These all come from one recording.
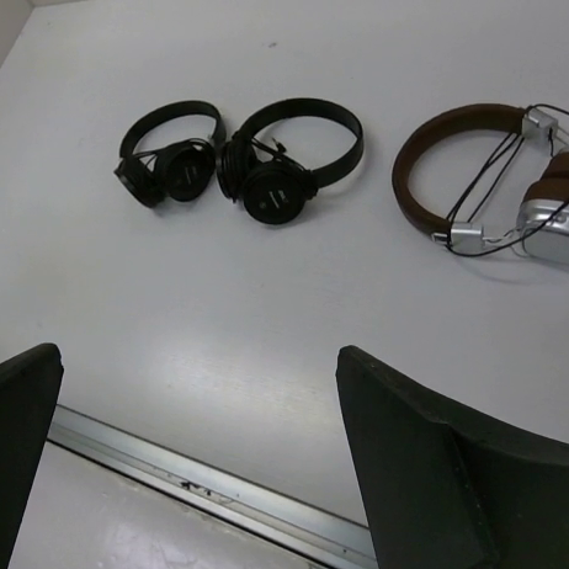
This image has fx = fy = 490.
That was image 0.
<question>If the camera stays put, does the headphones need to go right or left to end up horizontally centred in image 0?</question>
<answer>right</answer>
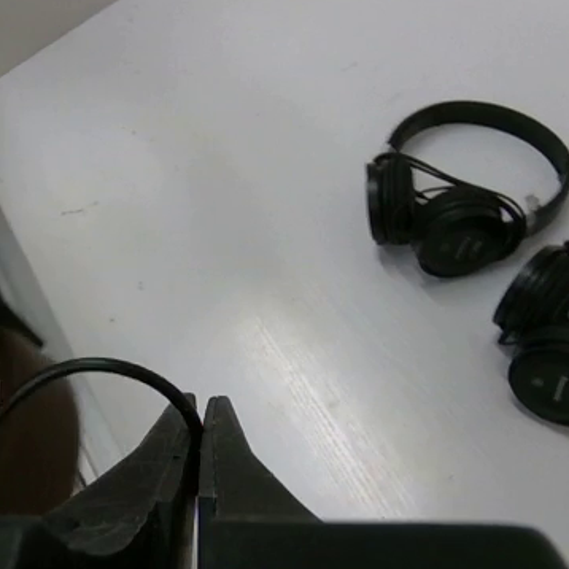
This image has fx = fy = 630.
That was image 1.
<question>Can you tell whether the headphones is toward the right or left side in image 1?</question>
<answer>right</answer>
